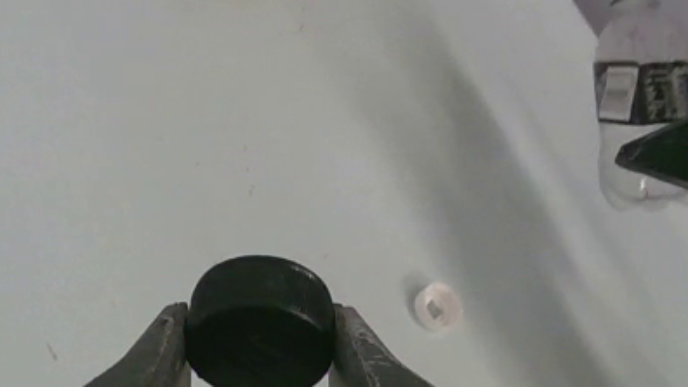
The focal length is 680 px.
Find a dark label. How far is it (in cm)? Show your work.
Pixel: (654, 92)
Opposite edges: (648, 63), (648, 124)
Apparent span = 124 - 63 = 61 px
Actual span ≈ 4.0 cm
Depth = focal length · actual span / apparent span = 680 · 4.0 / 61 = 44.6 cm
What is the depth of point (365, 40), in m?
0.532
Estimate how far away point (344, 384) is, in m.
0.122
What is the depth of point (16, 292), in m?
0.336
